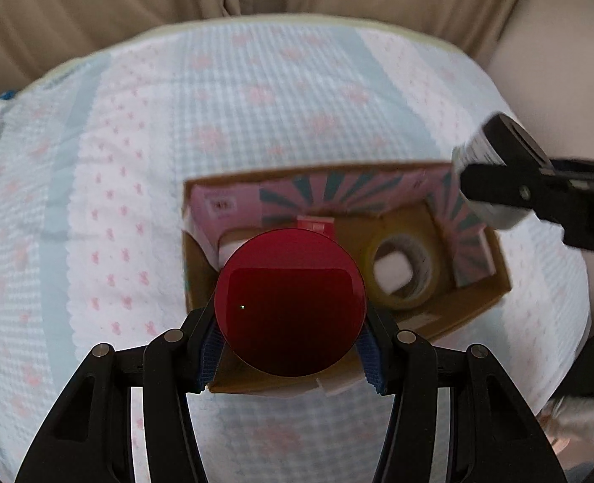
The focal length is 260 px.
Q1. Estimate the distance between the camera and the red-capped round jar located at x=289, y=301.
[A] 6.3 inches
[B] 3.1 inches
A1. B

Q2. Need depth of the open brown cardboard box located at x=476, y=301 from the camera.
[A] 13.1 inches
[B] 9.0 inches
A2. B

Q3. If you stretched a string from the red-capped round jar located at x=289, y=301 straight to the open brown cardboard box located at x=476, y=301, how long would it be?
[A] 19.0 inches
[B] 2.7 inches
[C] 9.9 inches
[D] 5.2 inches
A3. C

